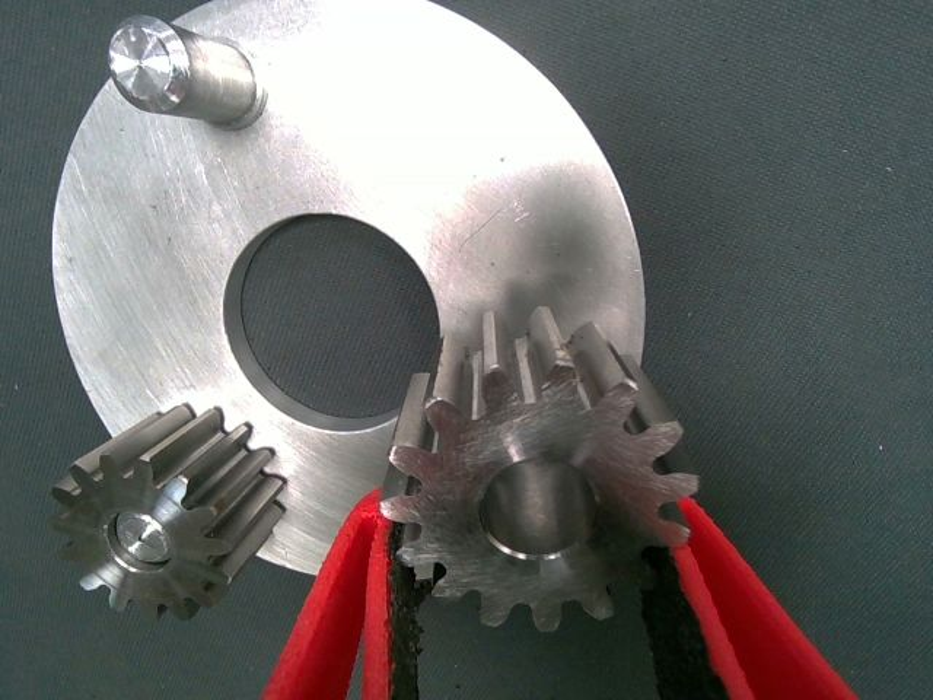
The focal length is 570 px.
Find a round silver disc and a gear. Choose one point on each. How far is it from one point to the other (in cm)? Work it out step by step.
Round silver disc: at (406, 124), depth: about 11.3 cm
Gear: at (535, 496), depth: about 7.2 cm
Offset across the image: about 6.8 cm
Depth offset = 11.3 - 7.2 = 4.1 cm
Straight-line distance = sqrt(offset across the image^2 + depth offset^2) = sqrt(6.8^2 + 4.1^2) = 7.9 cm
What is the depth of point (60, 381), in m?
0.15
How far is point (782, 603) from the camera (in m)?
0.14
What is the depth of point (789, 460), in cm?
13.1
